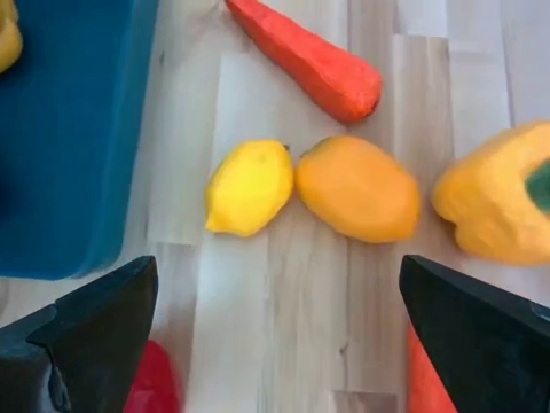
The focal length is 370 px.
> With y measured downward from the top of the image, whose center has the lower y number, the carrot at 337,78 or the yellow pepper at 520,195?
the carrot
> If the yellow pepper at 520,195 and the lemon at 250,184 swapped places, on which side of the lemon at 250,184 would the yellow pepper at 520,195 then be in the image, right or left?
left
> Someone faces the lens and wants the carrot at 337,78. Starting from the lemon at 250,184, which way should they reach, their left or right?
left
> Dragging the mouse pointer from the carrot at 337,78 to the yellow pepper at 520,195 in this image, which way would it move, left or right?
right
